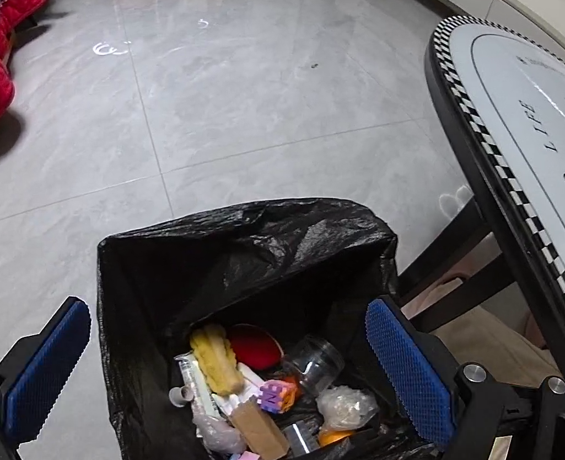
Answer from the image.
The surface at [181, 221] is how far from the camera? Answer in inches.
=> 14.6 inches
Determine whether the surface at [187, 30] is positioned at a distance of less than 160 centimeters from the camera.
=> Yes
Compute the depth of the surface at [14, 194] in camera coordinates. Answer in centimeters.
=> 57.7 centimeters
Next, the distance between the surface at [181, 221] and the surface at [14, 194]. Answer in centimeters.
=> 51.8 centimeters
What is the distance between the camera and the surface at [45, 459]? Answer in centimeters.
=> 34.3 centimeters
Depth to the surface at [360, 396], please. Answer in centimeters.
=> 41.1 centimeters
